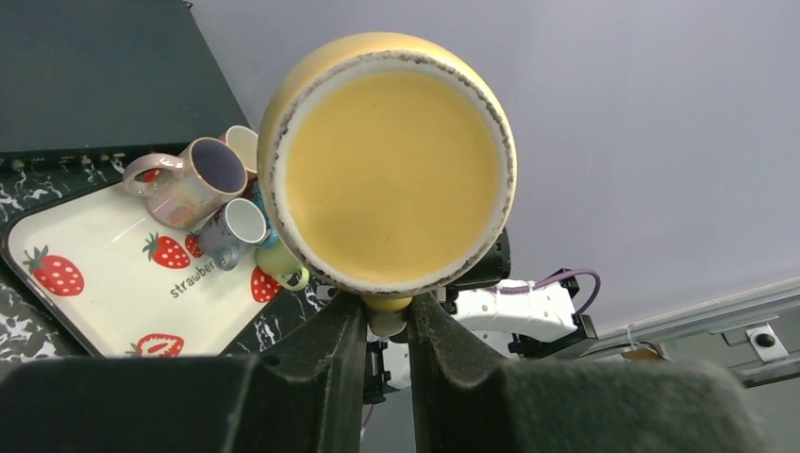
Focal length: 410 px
Please state whether the purple mug at pixel (198,181) is down or up from the green mug at pixel (275,261) in the image frame.
up
Left or right: which way does the green mug at pixel (275,261) travel to reach the strawberry tray at pixel (115,269) in this shot?
left
Is the purple mug at pixel (198,181) too wide to fit in the gripper, which opens to 63 mm?
yes
What is the camera-frame offset (left/right, up/down, forward/back) of the green mug at pixel (275,261) relative to the blue-handled mug at pixel (231,231)?
29 mm right, 49 mm down, 108 mm forward
I need the image direction: is the purple mug at pixel (198,181) up or down from the strawberry tray at pixel (115,269) in this shot?
up
Horizontal centring check: should the purple mug at pixel (198,181) move left or right, with the camera held still?
right
